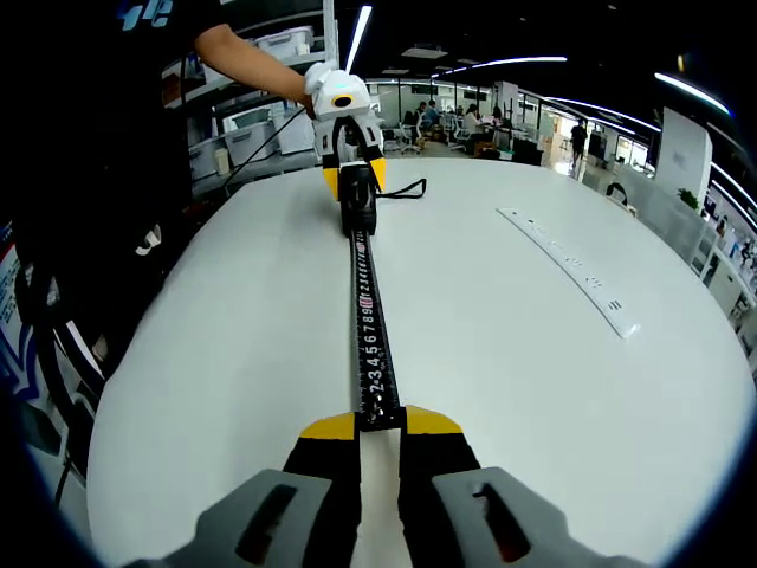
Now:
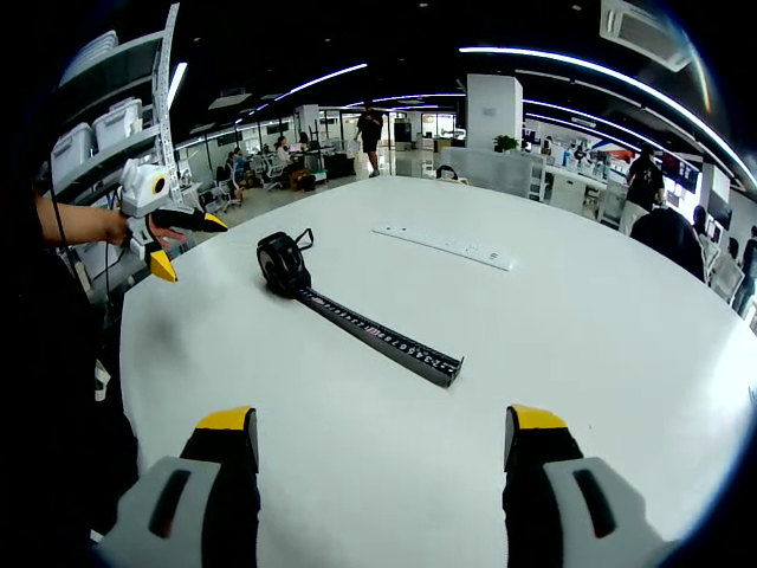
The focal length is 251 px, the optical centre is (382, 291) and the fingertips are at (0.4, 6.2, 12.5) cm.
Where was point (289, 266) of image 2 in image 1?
[352, 201]
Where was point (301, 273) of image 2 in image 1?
[366, 214]
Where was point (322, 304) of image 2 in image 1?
[359, 252]
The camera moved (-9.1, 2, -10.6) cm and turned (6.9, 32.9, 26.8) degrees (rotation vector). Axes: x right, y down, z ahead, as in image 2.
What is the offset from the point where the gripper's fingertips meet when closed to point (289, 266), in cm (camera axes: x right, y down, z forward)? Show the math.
Match in image 1: (352, 201)
Lens distortion: small
With the camera's turn undone = (352, 201) rotated by (-6.9, -32.9, -26.8) degrees = (136, 280)
Shift in x = 136 - 289 = -153 px
Pixels from centre = 136 - 382 = -246 px
Depth = (focal length * move right - pixels from centre * move ahead) / shift = (251 * (-9.1) - (-246) * (-10.6)) / (-153) = (-2284.1 - 2607.6) / (-153) = -4891.7 / (-153) = 32.0 cm
Right of the camera ~ -12.6 cm
Down from the camera ~ -3.4 cm
From the fingertips = (right, down, depth) - fingertips = (-12.6, -3.4, 32.0) - (0.4, 6.2, 12.5) = (-13.0, -9.6, 19.5) cm
Between the fingers? no
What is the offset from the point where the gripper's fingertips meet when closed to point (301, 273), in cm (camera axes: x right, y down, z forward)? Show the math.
Match in image 1: (366, 214)
Lens distortion: small
With the camera's turn undone = (366, 214) rotated by (-6.9, -32.9, -26.8) degrees = (167, 288)
Shift in x = 167 - 301 = -134 px
Pixels from centre = 167 - 382 = -215 px
Depth = (focal length * move right - pixels from centre * move ahead) / shift = (251 * (-9.1) - (-215) * (-10.6)) / (-134) = (-2284.1 - 2279) / (-134) = -4563.1 / (-134) = 34.1 cm
Right of the camera ~ -11.5 cm
Down from the camera ~ -2.5 cm
From the fingertips = (right, down, depth) - fingertips = (-11.5, -2.5, 34.1) - (0.4, 6.2, 12.5) = (-11.9, -8.7, 21.6) cm
Between the fingers? no
